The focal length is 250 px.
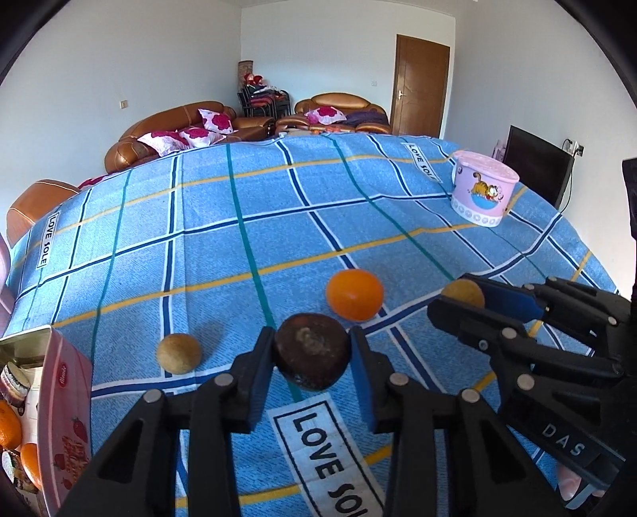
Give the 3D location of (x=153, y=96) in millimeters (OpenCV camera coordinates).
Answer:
(-1769, -1965, 1734)

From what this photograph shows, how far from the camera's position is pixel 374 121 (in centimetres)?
279.4

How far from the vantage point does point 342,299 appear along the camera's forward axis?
0.510ft

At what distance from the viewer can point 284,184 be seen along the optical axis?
0.946 ft

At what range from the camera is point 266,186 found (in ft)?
0.929

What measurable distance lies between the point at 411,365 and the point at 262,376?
0.100 metres

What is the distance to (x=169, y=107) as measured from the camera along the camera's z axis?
2024 millimetres

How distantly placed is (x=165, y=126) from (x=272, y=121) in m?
1.535

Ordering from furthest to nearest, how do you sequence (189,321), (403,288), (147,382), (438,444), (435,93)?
(435,93)
(403,288)
(189,321)
(147,382)
(438,444)

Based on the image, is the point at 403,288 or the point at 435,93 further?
the point at 435,93

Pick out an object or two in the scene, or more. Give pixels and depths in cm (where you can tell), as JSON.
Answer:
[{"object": "dark brown round fruit", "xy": [313, 354], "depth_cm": 10.2}, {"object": "orange", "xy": [354, 294], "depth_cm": 15.3}, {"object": "small tan fruit", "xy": [179, 353], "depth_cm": 12.2}, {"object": "yellow fruit", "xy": [463, 292], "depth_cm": 11.1}, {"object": "pink tin box", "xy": [68, 398]}, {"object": "lidded pink cartoon tub", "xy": [484, 187], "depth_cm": 24.1}]

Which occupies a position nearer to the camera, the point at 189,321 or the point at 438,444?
the point at 438,444

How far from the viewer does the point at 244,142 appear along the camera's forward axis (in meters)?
0.311

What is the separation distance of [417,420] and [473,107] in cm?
388.5

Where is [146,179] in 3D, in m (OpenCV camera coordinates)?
(-0.224, -0.125, 0.257)

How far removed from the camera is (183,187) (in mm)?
259

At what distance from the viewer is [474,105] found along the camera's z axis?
2.187m

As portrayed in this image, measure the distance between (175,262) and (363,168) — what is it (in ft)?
0.882
